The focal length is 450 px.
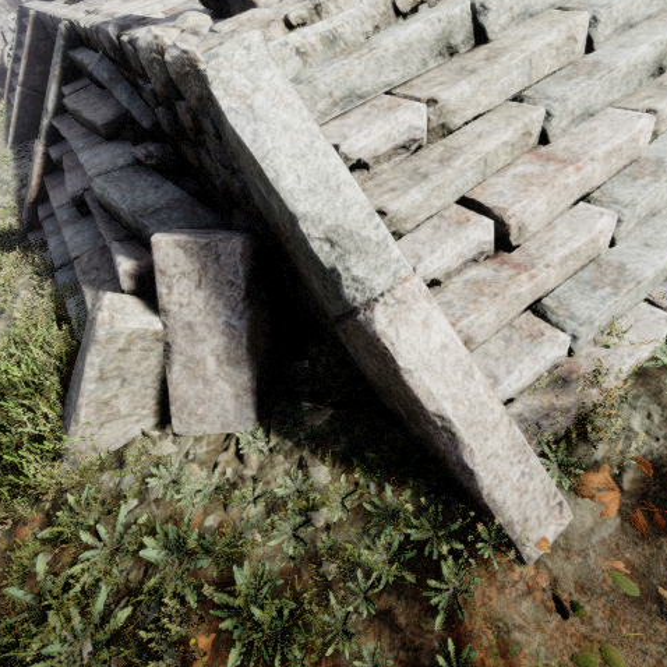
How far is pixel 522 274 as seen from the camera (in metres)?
2.08

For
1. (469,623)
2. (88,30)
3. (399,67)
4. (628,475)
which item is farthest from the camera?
(88,30)

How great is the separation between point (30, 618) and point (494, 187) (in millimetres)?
2993

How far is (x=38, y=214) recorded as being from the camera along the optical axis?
4.68 m

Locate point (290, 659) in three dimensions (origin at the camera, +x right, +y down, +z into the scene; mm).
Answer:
(-164, 1243, 1745)

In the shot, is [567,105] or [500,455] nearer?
[500,455]

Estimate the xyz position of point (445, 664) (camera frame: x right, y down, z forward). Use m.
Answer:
(0.39, 1.16, 1.60)

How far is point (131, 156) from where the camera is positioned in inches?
124

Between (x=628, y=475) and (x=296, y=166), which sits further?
(x=628, y=475)

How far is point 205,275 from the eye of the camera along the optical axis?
7.35 feet

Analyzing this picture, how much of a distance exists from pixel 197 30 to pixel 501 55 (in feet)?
4.96

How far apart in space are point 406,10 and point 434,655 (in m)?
2.82

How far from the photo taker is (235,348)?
92.1 inches

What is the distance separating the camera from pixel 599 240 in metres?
2.23

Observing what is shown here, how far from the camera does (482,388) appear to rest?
1.87 meters

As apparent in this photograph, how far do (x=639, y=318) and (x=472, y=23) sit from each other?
1.75 m

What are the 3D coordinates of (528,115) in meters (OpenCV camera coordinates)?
(0.96, -1.08, 2.17)

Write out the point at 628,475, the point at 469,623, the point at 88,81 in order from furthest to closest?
the point at 88,81
the point at 628,475
the point at 469,623

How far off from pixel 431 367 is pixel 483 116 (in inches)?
55.0

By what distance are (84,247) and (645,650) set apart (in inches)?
153

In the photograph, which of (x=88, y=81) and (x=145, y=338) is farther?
(x=88, y=81)

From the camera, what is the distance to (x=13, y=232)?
510 centimetres

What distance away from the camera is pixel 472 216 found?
6.89ft
